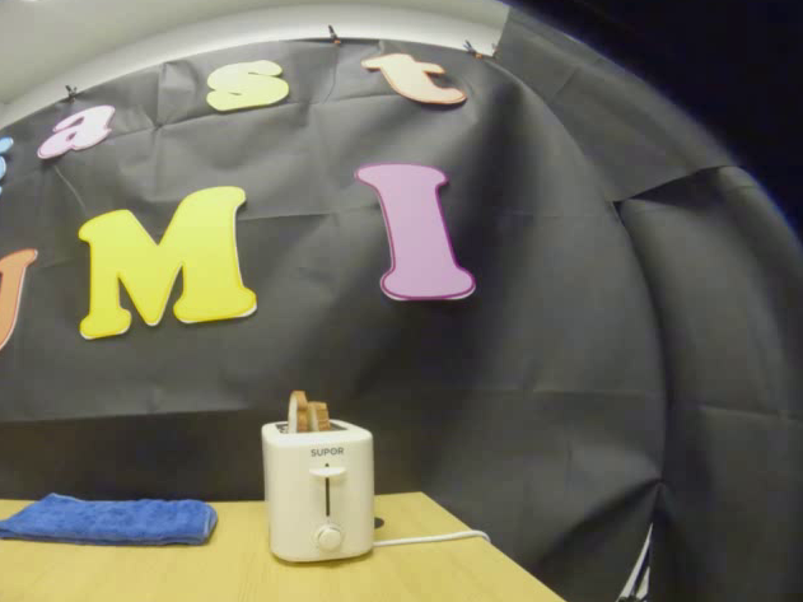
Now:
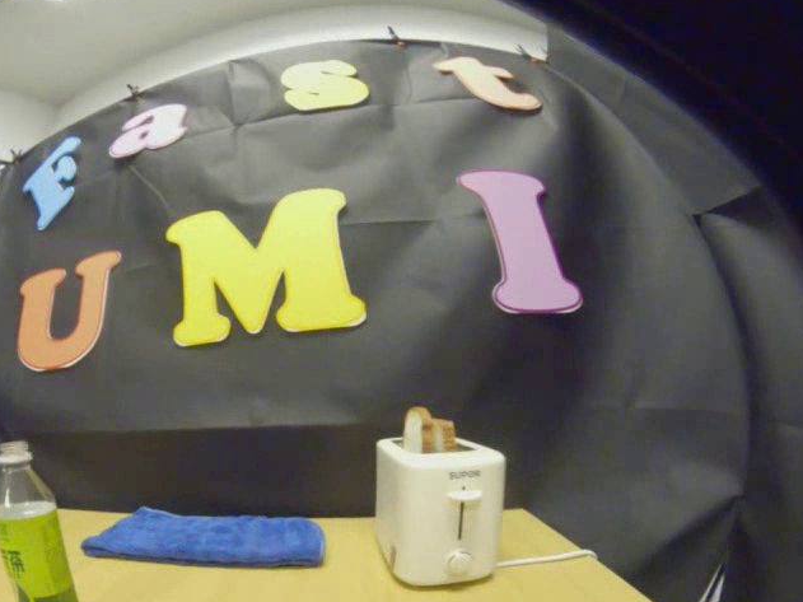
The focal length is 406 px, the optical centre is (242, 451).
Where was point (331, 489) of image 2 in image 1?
[223, 473]
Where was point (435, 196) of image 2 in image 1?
[335, 190]
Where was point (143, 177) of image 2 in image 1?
[64, 177]
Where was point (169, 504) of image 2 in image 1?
[74, 490]
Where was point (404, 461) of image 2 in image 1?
[273, 440]
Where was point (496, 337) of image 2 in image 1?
[384, 325]
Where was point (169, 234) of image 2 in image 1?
[81, 232]
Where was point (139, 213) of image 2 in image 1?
[57, 211]
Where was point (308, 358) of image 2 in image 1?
[203, 347]
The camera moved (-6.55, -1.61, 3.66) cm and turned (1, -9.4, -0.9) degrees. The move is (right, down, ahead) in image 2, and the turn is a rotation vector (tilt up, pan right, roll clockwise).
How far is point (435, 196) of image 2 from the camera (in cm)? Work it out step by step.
Match in image 1: (335, 190)
Lens distortion: too large to triangulate
Depth by eye ≈ 50.5 cm
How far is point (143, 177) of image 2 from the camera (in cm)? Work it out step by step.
Match in image 1: (64, 177)
Lens distortion: too large to triangulate
Depth by eye ≈ 73.1 cm
